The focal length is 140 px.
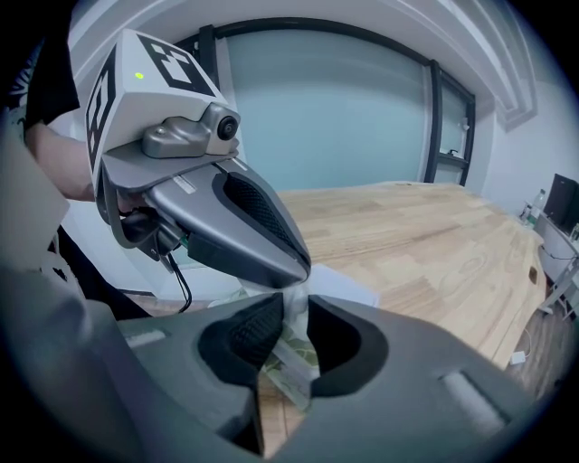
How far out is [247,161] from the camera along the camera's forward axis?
84.1cm

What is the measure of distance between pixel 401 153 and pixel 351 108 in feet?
1.943

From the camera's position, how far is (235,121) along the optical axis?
0.094 m

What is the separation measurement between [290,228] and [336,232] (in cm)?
21.7

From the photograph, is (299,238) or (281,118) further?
(281,118)

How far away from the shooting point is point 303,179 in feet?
3.137

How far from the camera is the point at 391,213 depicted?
1.180 ft

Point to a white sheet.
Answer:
(349, 289)

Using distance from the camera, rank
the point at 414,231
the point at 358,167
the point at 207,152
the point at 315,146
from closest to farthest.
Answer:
the point at 207,152 → the point at 414,231 → the point at 315,146 → the point at 358,167

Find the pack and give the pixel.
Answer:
(291, 369)

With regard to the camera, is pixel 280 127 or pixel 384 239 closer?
pixel 384 239

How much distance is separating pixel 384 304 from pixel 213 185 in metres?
0.241

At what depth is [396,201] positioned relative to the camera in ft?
1.417

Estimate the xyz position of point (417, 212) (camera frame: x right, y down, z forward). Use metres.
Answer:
(0.401, -0.047, 0.347)

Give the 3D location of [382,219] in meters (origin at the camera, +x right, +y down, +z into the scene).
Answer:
(0.249, -0.023, 0.340)

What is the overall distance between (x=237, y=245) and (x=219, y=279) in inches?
46.49

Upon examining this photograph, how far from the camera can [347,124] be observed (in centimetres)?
77.1

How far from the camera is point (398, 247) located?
0.243 meters

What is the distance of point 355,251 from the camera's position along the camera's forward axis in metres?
0.250
